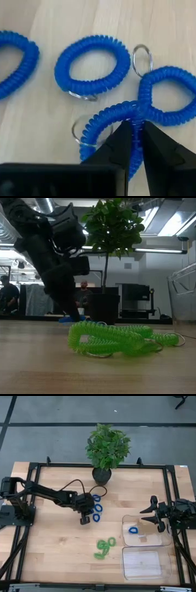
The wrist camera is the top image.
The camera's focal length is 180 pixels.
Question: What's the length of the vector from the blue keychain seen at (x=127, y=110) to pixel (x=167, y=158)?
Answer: 0.047 metres

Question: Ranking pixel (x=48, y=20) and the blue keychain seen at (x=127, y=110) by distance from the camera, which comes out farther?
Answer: pixel (x=48, y=20)

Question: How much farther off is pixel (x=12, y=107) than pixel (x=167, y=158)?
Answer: 0.070 metres

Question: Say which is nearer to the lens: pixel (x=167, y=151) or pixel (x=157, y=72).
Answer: pixel (x=167, y=151)

